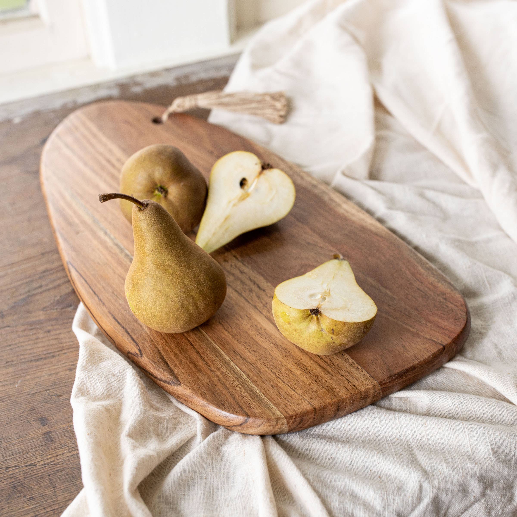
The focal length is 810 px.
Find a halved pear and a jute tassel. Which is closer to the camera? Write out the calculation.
Halved pear: at (323, 309), depth ≈ 52.0 cm
Jute tassel: at (234, 103), depth ≈ 80.5 cm
Compare the depths: 52.0 < 80.5
Closer: halved pear
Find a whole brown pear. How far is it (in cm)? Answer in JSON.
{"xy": [169, 272], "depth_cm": 52.9}
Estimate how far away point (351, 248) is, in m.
0.63
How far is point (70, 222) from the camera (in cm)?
65.9
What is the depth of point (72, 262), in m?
0.62
